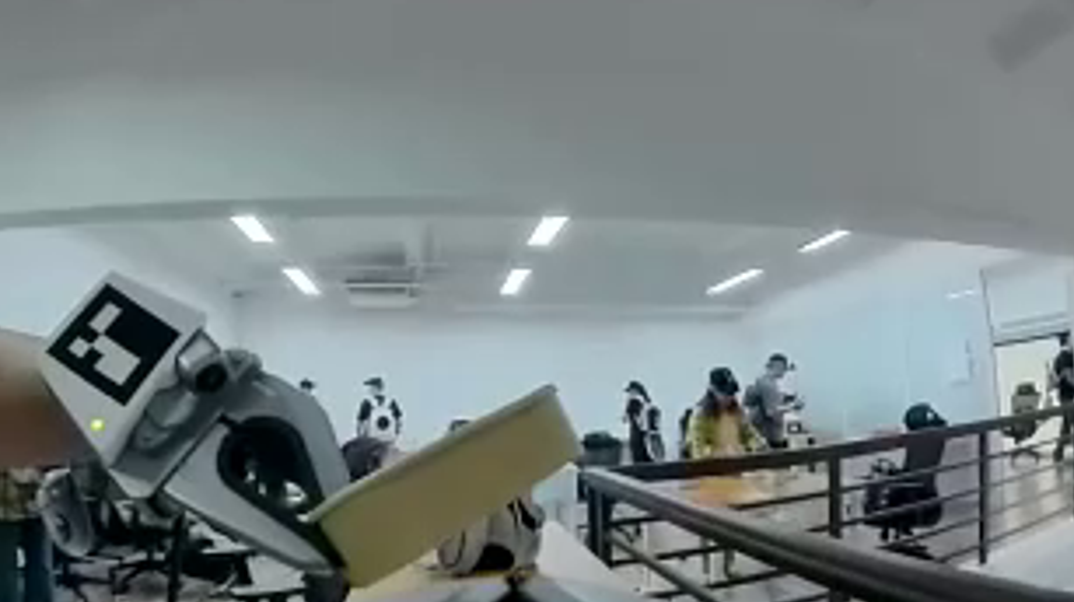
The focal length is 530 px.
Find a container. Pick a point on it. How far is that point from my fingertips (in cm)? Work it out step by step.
Where the fingertips would meet: pixel (488, 575), depth ≈ 10.7 cm
Container: pixel (453, 477), depth ≈ 26.8 cm
Ahead = object depth − fingertip depth = 26.8 − 10.7 = 16.1 cm
Right of the fingertips ≈ -2.8 cm
Down from the fingertips ≈ 2.6 cm
Distance = √(ahead² + right² + down²) = √(16.1² + (-2.8)² + 2.6²) = 16.5 cm
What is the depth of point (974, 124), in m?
2.83
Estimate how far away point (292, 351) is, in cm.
507.8
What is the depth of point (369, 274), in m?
5.17
